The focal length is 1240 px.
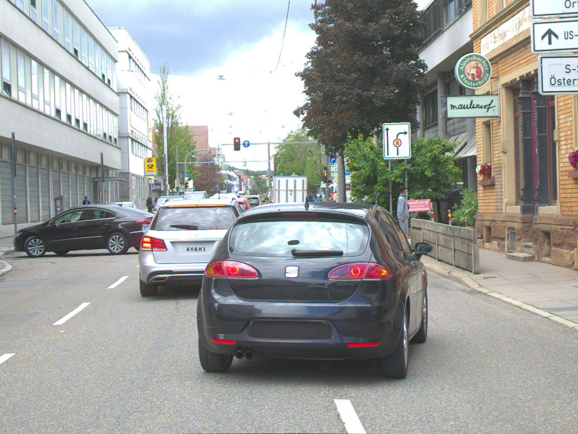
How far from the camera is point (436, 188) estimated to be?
1637 inches

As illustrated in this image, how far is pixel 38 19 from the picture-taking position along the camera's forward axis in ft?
176

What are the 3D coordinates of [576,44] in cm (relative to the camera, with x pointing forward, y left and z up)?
(1876, -433, 258)

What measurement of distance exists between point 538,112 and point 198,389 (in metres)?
17.3

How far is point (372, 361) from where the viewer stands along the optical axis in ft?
30.9

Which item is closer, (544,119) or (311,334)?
(311,334)

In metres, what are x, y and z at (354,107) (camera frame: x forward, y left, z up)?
(47.67, -2.53, 4.19)

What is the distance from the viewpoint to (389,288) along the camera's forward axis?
946 cm

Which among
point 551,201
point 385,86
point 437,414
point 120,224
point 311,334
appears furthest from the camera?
point 385,86

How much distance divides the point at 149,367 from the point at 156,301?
7.33 m

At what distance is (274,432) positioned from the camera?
8.01 meters

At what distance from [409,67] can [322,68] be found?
4331mm

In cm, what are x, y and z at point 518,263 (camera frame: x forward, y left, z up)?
(2458, -454, -90)

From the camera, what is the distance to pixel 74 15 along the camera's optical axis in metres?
65.8

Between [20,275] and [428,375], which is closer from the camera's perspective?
[428,375]

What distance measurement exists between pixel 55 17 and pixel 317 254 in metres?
51.2

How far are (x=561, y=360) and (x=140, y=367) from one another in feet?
13.0

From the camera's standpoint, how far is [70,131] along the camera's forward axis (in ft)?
204

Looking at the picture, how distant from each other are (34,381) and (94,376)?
512 millimetres

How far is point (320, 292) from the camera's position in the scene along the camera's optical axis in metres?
9.44

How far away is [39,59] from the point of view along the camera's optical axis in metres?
54.7

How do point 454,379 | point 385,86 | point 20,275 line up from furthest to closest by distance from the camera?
point 385,86 → point 20,275 → point 454,379

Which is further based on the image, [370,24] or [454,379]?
[370,24]
